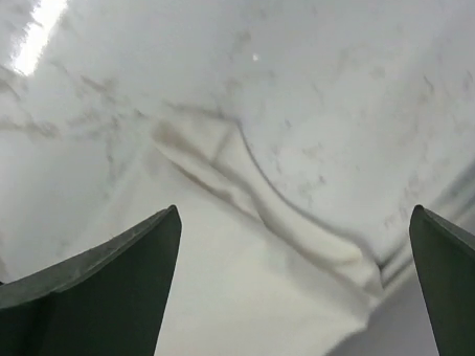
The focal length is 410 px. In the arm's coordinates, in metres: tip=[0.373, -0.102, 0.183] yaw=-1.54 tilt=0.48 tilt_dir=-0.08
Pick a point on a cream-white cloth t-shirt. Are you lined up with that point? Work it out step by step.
Cream-white cloth t-shirt: at (239, 280)
Where the gripper would land: (282, 106)
Offset right in the picture ≈ -0.043 m
Offset up in the picture ≈ -0.159 m
Picture right, in the arm's axes = (cos(yaw), sin(yaw)) = (cos(-1.54), sin(-1.54)) = (0.031, -1.000)
Picture up, in the arm's axes = (-sin(yaw), cos(yaw)) = (1.000, 0.031)
Move = offset right × picture right + offset up × picture up = -0.043 × (0.031, -1.000) + (-0.159) × (1.000, 0.031) = (-0.160, 0.038) m
New position = tip + move = (0.373, -0.102) + (-0.160, 0.038) = (0.213, -0.064) m
Length of the move = √((-0.160)² + 0.038²) = 0.164 m
Lined up (within 0.02 m)? 0.164 ≥ 0.02, so no
